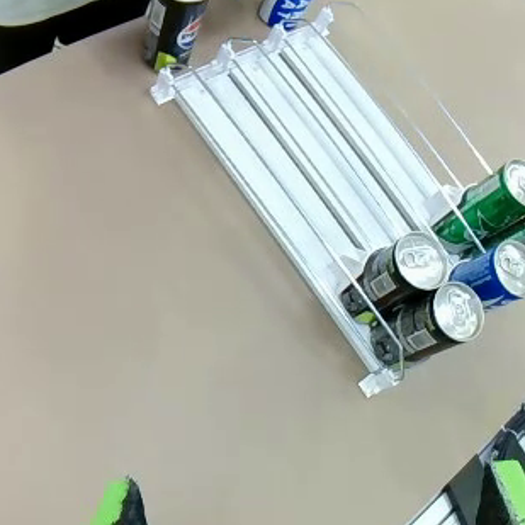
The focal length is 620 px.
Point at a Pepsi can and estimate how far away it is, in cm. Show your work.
Location: (502, 274)
Opposite edges: (485, 254), (508, 302)
Apparent span = √((508 - 485)² + (302 - 254)²) = 53 px
True span ≈ 4.6 cm
Distance = focal length × true span / apparent span = 620 × 4.6 / 53 = 53.8 cm
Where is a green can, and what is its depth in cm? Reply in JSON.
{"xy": [498, 201], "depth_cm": 55.1}
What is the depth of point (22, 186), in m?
0.533
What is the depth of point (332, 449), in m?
0.566
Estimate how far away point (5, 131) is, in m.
0.539
